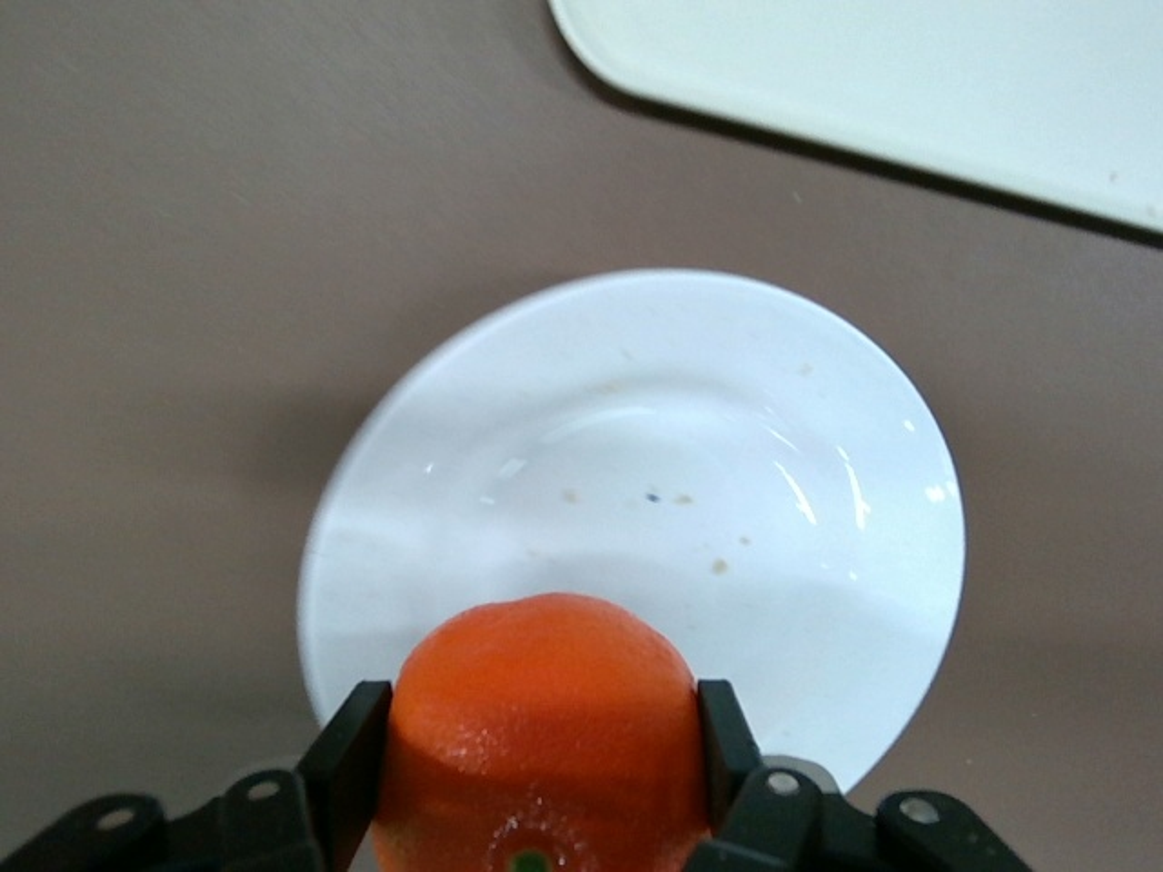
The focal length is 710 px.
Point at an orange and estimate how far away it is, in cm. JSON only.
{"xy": [547, 745], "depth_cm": 12.7}
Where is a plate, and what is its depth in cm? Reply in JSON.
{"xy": [684, 445], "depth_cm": 24.4}
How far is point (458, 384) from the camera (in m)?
0.21
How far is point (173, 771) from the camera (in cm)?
24.6
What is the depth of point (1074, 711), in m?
0.32
